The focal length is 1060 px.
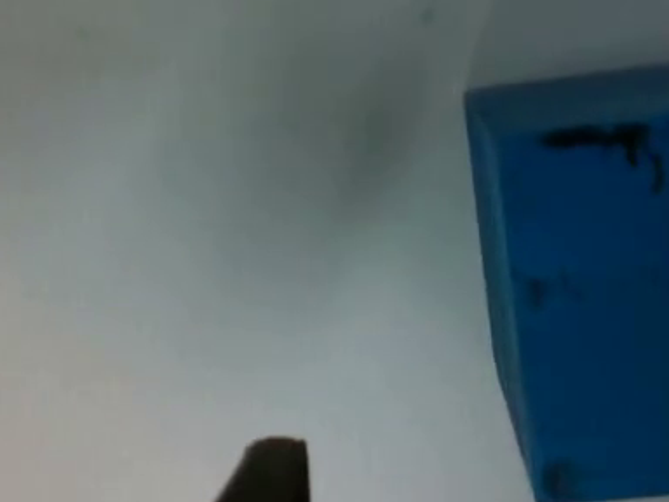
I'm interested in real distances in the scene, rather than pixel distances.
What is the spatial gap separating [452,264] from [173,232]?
4.8 centimetres

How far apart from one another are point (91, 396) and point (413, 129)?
0.073m

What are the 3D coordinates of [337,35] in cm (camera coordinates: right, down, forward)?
(0.0, -3.5, 17.2)

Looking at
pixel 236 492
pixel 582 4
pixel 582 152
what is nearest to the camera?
pixel 236 492

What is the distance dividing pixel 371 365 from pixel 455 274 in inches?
0.86

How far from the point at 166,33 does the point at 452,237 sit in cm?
5.8

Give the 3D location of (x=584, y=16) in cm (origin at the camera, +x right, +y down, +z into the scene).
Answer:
(4.0, -3.8, 16.9)

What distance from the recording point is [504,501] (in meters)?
0.190

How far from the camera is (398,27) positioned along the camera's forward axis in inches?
6.73

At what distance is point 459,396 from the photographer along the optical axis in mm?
185

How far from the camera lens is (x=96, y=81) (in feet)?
0.575

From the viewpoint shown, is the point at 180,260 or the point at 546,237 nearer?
the point at 546,237

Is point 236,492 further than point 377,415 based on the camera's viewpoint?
No

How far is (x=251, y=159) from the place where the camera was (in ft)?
0.581

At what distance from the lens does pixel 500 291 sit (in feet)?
0.484

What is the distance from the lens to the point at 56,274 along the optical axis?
7.23 inches

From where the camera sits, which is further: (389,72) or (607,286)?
(389,72)

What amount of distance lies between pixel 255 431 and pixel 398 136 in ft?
0.191

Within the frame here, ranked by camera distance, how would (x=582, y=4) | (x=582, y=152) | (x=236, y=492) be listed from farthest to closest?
(x=582, y=4) > (x=582, y=152) > (x=236, y=492)

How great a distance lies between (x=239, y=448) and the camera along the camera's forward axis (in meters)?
0.190

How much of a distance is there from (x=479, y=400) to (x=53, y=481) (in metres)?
0.077

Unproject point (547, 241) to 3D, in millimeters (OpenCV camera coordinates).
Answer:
(26, -1, 130)

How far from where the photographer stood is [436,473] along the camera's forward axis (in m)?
0.189
